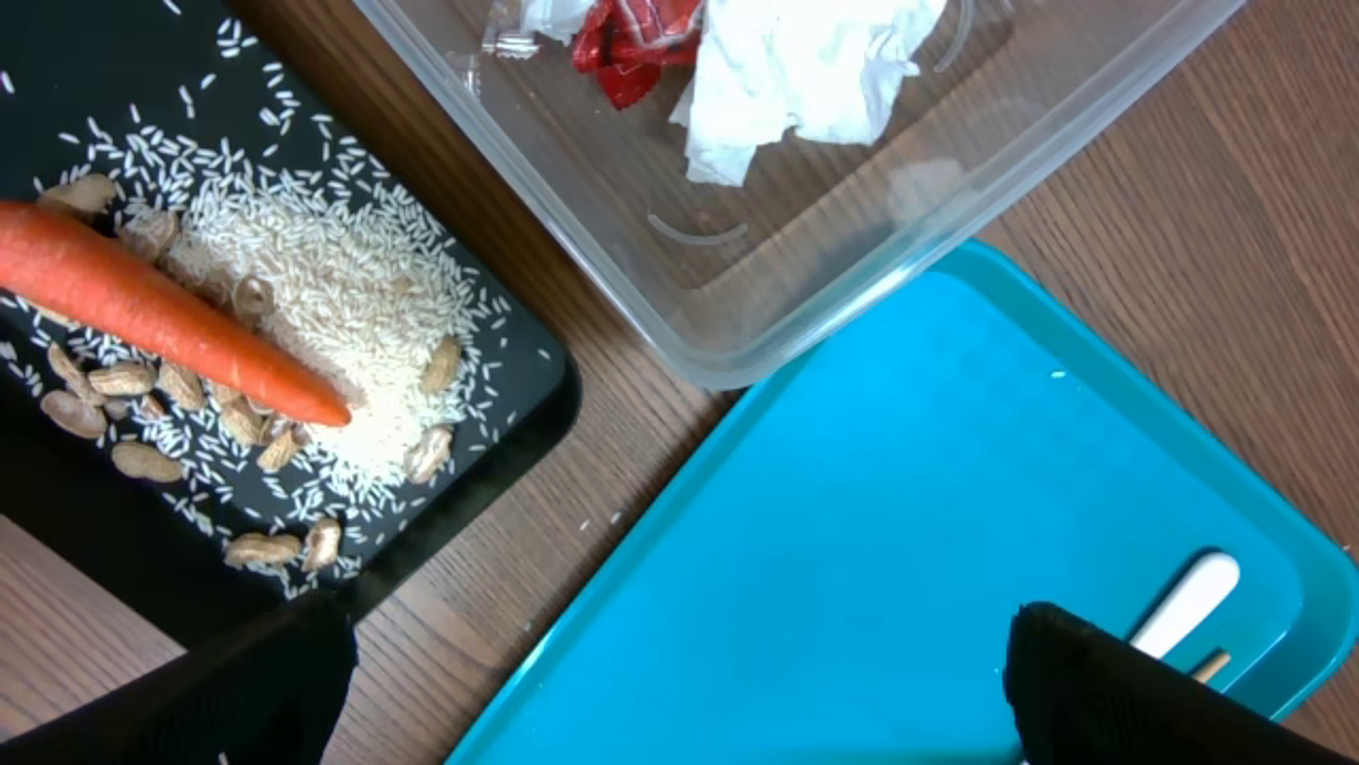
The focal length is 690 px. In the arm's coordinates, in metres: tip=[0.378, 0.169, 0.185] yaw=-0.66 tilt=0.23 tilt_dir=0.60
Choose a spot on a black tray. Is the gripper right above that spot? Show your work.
Black tray: pixel (139, 49)
Spot straight below the gripper: (647, 354)
Gap right in the image ≈ -0.176 m
Gap up in the image ≈ 0.110 m
Image right, in the arm's axes = (cos(yaw), sin(yaw)) = (cos(-0.66), sin(-0.66)) = (0.790, -0.613)
Image up, in the arm's axes = (-sin(yaw), cos(yaw)) = (0.613, 0.790)
Move = gap right × image right + gap up × image up = -0.176 × (0.790, -0.613) + 0.110 × (0.613, 0.790) = (-0.072, 0.195) m
Target = tip + move = (0.378, 0.169) + (-0.072, 0.195) = (0.306, 0.364) m
Distance to move = √((-0.072)² + 0.195²) = 0.208 m
Lined up (within 0.02 m)? 0.208 ≥ 0.02, so no
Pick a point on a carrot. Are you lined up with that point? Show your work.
Carrot: pixel (69, 266)
Spot straight below the gripper: (647, 354)
Gap right in the image ≈ -0.193 m
Gap up in the image ≈ 0.038 m
Image right, in the arm's axes = (cos(yaw), sin(yaw)) = (cos(-0.66), sin(-0.66)) = (0.790, -0.613)
Image up, in the arm's axes = (-sin(yaw), cos(yaw)) = (0.613, 0.790)
Move = gap right × image right + gap up × image up = -0.193 × (0.790, -0.613) + 0.038 × (0.613, 0.790) = (-0.129, 0.148) m
Target = tip + move = (0.378, 0.169) + (-0.129, 0.148) = (0.249, 0.317) m
Distance to move = √((-0.129)² + 0.148²) = 0.196 m
Lined up (within 0.02 m)? 0.196 ≥ 0.02, so no
